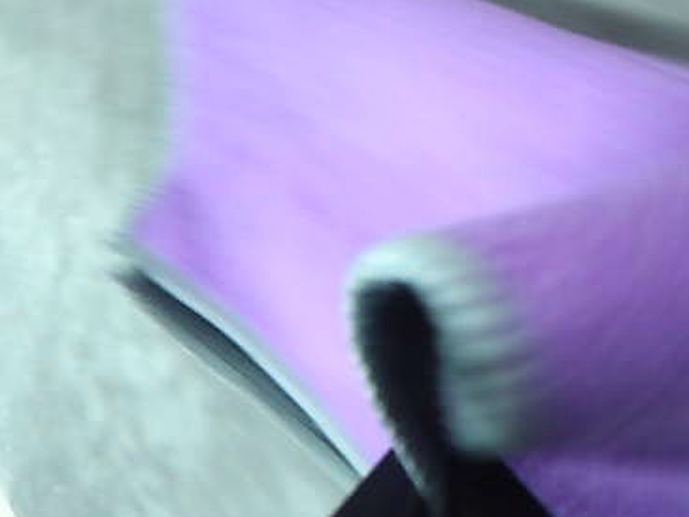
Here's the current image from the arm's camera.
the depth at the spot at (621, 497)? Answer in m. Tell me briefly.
0.121 m from the camera.
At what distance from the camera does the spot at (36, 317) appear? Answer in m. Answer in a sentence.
I'd say 0.404 m.
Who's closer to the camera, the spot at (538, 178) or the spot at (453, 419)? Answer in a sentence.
Pretty sure it's the spot at (453, 419).
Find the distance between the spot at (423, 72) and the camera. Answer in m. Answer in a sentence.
The depth is 0.175 m.
